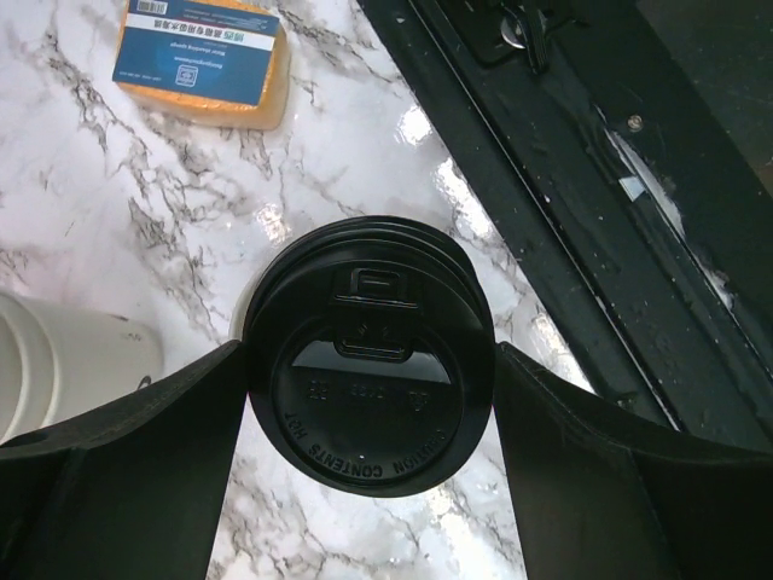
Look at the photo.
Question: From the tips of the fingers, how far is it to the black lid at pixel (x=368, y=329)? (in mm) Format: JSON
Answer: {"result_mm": 11}

